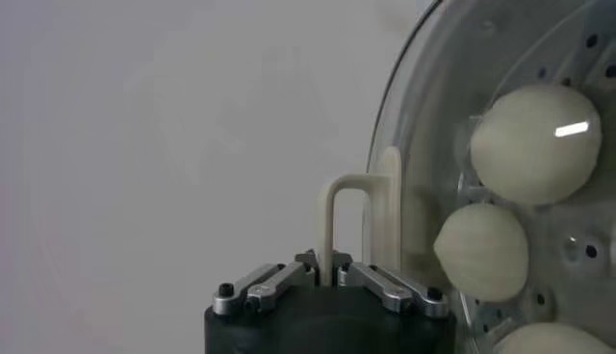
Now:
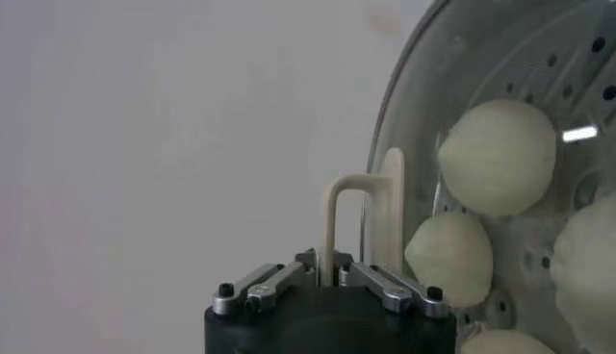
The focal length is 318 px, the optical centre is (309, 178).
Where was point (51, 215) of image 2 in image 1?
[61, 218]
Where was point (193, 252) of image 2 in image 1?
[206, 252]
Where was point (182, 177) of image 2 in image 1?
[193, 176]
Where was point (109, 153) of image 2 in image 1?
[119, 153]
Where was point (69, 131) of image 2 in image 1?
[79, 132]
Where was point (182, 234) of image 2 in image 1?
[194, 234]
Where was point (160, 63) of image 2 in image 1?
[169, 61]
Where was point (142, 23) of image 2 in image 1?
[151, 22]
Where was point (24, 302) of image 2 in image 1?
[36, 306]
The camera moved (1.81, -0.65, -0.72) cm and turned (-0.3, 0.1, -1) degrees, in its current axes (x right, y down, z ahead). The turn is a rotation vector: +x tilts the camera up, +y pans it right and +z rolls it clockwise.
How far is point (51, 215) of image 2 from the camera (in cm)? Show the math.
In image 1: (61, 218)
Lens distortion: small
Without the rotation = (61, 218) rotated by (0.3, -0.1, 1) degrees = (60, 212)
Shift in x = 60 - 51 = 9 px, too small to triangulate
Depth ~ 44.1 cm
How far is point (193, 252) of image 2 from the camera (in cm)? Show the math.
In image 1: (206, 252)
Lens distortion: small
Without the rotation = (206, 252) rotated by (0.3, -0.1, 1) degrees = (204, 248)
Shift in x = 204 - 193 = 11 px
Pixels from centre = 204 - 309 = -105 px
Depth = (focal length * move right - pixels from centre * move ahead) / shift = (318 * 1.81 - (-105) * (-0.72)) / 11 = (575.58 - 75.6) / 11 = 499.98 / 11 = 45.5 cm
